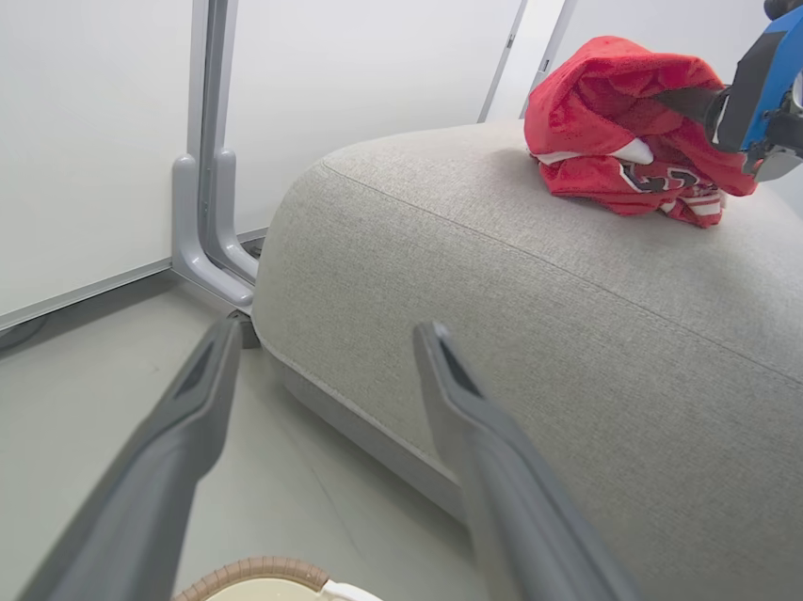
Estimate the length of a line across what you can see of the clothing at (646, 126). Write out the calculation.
True size: about 12.9 cm
Opposite edges: (624, 215), (665, 52)
Size in pixels = sqrt((665 - 624)^2 + (215 - 52)^2) = 168 px
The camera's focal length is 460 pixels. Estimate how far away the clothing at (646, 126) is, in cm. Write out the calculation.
Distance from the camera = focal length * true size / size in pixels = 460 * 12.9 / 168 = 35.3 cm
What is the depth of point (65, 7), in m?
0.44
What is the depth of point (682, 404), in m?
0.29
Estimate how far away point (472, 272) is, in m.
0.36
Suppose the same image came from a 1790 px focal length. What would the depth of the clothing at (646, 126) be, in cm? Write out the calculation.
Distance from the camera = focal length * true size / size in pixels = 1790 * 12.9 / 168 = 137.4 cm
